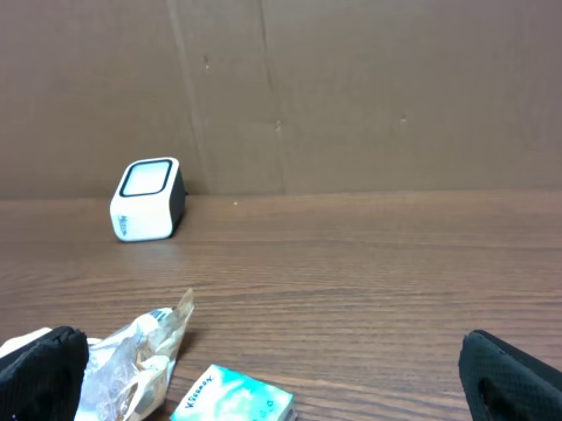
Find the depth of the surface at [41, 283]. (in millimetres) It's about 488 mm away.
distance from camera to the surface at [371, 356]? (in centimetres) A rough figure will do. That's 32 cm.
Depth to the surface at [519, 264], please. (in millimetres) The depth is 401 mm.
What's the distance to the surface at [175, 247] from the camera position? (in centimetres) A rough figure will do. About 53 cm.
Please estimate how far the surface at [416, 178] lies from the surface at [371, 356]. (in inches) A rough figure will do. Somewhere around 14 in.
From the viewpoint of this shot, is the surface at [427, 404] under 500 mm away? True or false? true
